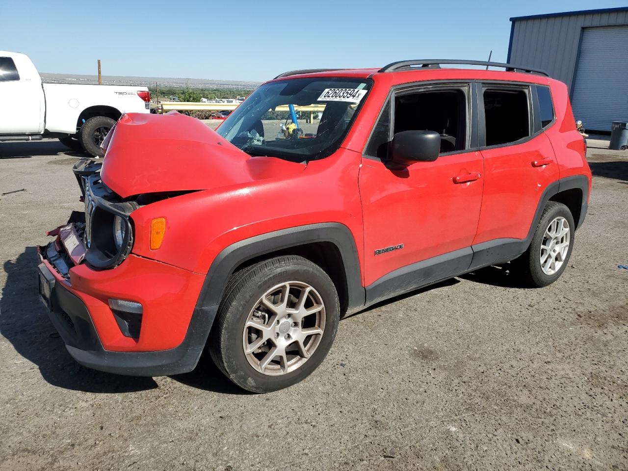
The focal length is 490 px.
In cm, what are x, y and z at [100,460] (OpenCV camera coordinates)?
(-100, 105, 229)

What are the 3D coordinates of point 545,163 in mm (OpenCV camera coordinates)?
(1899, -589, 4012)

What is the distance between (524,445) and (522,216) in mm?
2036

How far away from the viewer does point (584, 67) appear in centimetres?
2059

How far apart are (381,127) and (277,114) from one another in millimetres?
910

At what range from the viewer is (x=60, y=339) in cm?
334

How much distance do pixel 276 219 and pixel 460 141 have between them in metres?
1.73

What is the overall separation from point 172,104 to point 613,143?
1508 centimetres

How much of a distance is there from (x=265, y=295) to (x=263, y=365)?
1.38 feet

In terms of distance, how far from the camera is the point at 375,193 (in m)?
2.95

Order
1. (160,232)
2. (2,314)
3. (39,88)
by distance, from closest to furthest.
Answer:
(160,232) → (2,314) → (39,88)

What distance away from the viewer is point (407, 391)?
2.86 metres

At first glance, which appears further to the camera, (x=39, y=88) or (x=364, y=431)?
(x=39, y=88)

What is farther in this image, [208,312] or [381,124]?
[381,124]

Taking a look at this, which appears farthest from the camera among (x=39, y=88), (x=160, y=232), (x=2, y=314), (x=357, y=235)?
(x=39, y=88)

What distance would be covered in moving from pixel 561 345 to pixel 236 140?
9.04 feet

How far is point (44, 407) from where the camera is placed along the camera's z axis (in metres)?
2.65

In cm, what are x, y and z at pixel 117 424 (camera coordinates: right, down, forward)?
(-102, 98, 254)

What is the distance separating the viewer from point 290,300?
9.28 ft

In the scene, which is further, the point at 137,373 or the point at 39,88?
the point at 39,88

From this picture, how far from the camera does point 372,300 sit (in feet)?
10.4

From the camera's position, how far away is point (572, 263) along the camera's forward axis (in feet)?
16.8

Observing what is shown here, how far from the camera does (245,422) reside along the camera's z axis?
2568 mm
